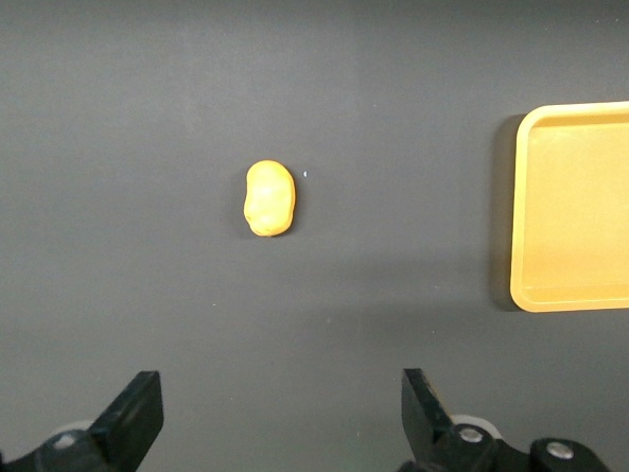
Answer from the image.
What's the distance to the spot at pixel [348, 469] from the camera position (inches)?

It's about 24.3 in away.

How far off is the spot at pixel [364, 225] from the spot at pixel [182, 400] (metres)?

approx 0.367 m

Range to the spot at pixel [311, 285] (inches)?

The camera is 22.3 in from the spot at pixel [311, 285].

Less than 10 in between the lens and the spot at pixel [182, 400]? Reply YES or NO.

NO.

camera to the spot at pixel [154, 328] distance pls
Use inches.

Close to 22.6 in.

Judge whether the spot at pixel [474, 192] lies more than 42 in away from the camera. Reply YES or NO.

NO.

